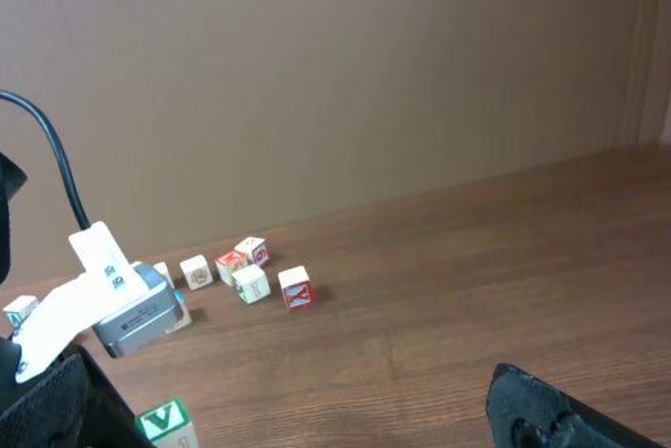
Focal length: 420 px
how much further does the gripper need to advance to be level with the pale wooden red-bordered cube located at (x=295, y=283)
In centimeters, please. 29.9
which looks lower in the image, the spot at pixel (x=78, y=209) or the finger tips the finger tips
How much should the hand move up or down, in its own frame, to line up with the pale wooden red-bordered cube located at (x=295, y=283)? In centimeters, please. 15.8 down
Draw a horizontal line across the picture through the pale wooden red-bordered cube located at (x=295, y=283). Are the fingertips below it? yes
